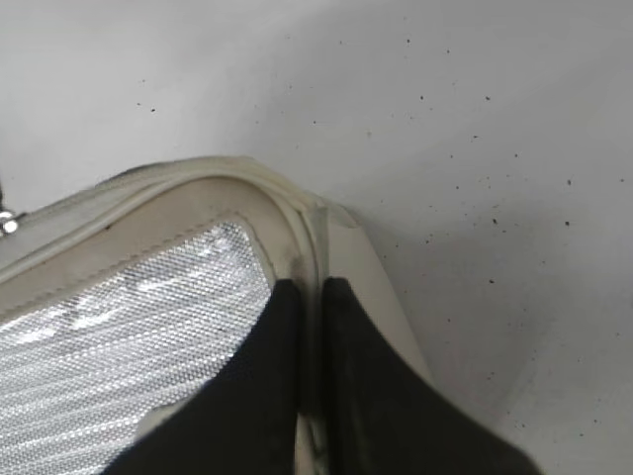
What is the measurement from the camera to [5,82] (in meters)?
0.318

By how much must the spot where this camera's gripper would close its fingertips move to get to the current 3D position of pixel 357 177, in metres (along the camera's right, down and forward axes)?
(0.020, -0.046, 0.119)

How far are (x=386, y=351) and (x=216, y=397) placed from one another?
0.030 metres

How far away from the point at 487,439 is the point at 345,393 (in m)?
0.022

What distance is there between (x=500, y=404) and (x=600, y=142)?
122mm

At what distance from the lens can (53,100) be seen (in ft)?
0.997

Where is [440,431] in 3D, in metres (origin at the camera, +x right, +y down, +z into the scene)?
(0.016, 0.027, 0.063)

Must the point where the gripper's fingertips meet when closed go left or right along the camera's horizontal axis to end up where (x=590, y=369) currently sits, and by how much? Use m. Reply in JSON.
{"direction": "right", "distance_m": 0.117}

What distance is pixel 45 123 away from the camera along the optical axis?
30.5 centimetres

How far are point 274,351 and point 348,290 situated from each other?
1.20 inches

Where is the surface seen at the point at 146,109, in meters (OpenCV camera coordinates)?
(-0.099, -0.064, 0.282)

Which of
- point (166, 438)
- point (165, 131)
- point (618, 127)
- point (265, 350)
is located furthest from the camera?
point (165, 131)

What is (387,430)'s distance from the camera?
0.063m

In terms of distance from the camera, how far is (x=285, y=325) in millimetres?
95

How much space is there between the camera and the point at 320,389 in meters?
0.106

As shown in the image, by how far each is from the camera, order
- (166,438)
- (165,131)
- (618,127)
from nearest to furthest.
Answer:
(166,438)
(618,127)
(165,131)

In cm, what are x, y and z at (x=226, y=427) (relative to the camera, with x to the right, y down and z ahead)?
(-1.2, 2.8, 6.5)

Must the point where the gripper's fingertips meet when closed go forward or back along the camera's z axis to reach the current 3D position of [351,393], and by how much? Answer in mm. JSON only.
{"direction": "back", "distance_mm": 48}

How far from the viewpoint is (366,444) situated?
2.35 inches

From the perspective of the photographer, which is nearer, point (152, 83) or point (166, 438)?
point (166, 438)

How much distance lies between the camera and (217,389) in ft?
0.245

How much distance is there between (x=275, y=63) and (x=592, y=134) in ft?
0.506

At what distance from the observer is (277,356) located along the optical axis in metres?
0.084

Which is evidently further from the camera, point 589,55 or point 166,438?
point 589,55

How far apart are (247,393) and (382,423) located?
0.021m

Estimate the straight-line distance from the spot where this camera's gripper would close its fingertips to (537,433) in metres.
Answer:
0.150

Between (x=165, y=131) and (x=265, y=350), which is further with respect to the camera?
(x=165, y=131)
